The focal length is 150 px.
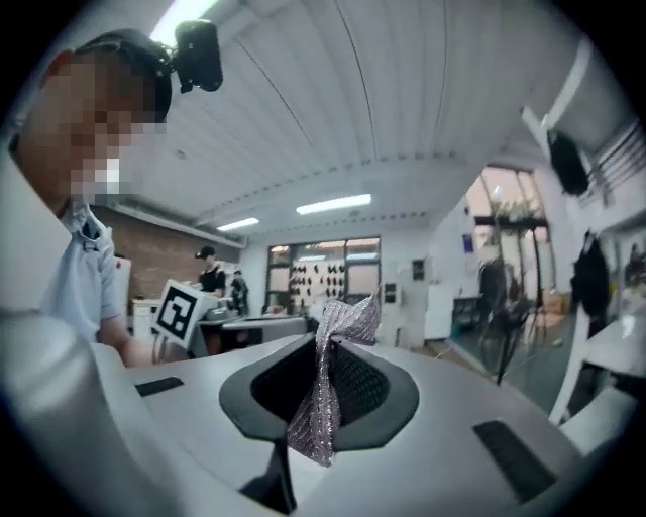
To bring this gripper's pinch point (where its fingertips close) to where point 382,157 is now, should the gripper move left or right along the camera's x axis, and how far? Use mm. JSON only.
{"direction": "right", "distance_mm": 780}

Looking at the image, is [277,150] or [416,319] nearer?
[277,150]

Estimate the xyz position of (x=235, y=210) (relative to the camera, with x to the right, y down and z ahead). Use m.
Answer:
(-1.656, -0.957, 2.637)

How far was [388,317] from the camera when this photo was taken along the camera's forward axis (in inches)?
109.34

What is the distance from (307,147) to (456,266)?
3.426m

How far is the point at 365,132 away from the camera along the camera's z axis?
133.7cm

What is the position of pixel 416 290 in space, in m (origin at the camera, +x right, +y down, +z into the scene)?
(1.845, 0.587, 2.676)

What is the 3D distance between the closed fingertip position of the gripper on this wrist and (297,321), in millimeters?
67

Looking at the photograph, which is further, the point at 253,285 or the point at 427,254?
the point at 253,285

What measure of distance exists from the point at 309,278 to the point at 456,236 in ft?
12.022

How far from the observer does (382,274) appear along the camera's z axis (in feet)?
10.097

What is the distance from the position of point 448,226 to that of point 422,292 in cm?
160.7

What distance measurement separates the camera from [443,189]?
6.451 feet

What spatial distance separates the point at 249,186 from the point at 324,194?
126.2 centimetres

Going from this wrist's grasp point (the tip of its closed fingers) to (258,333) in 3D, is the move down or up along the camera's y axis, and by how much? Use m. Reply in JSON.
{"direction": "down", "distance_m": 0.024}

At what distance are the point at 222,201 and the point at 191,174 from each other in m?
0.897

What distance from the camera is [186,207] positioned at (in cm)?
261.8

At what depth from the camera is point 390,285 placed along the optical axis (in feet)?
9.421

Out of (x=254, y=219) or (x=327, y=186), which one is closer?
(x=327, y=186)

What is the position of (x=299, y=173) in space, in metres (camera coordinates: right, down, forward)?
(-0.328, -1.268, 2.033)

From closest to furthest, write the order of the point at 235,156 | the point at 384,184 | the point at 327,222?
1. the point at 235,156
2. the point at 384,184
3. the point at 327,222

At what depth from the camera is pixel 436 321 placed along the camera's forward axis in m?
2.395

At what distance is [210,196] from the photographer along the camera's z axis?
2.406 meters

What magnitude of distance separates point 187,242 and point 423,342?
5.839 m

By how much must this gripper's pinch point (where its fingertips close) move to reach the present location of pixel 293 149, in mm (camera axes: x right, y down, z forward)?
(-339, -1391, 1494)

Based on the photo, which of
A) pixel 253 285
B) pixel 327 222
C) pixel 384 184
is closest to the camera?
pixel 384 184

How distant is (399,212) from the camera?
2.974 m
